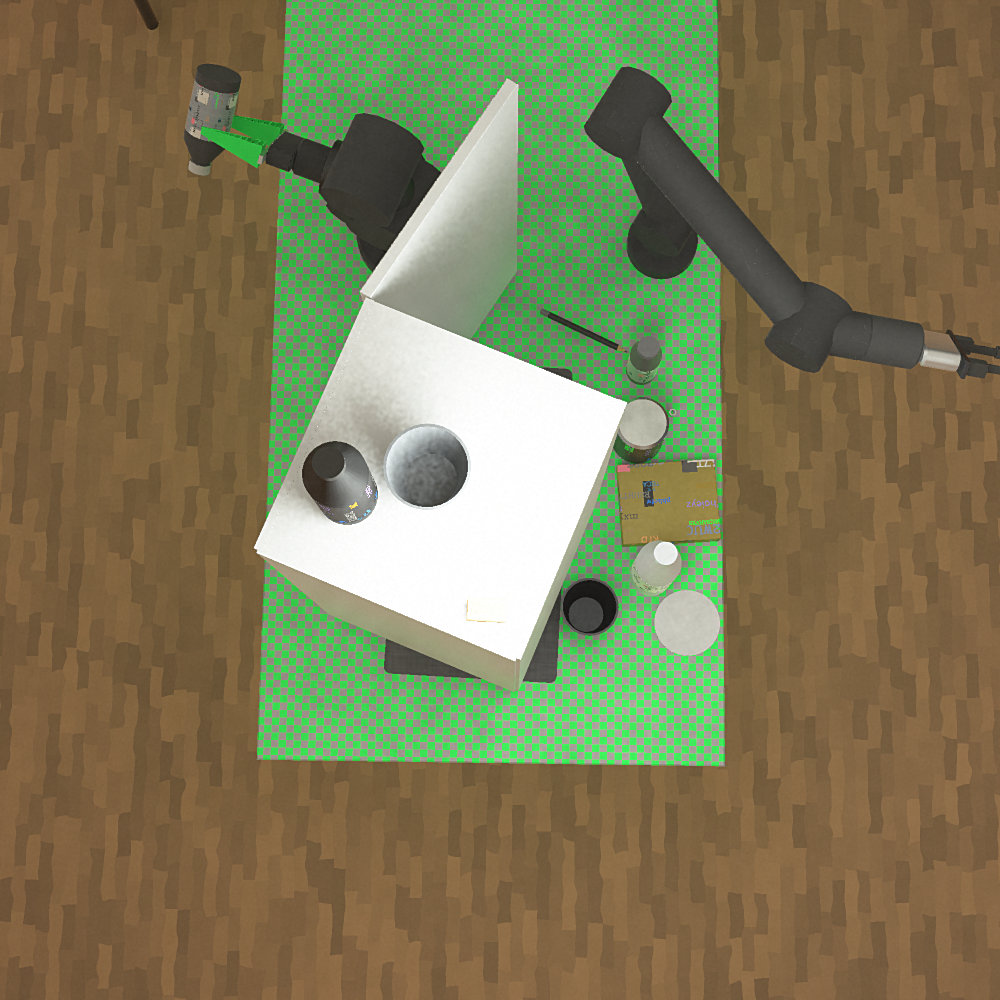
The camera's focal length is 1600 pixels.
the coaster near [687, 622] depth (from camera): 226 centimetres.
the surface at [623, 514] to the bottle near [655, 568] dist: 18 centimetres.
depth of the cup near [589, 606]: 226 centimetres.
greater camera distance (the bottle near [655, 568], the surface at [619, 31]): The surface at [619, 31].
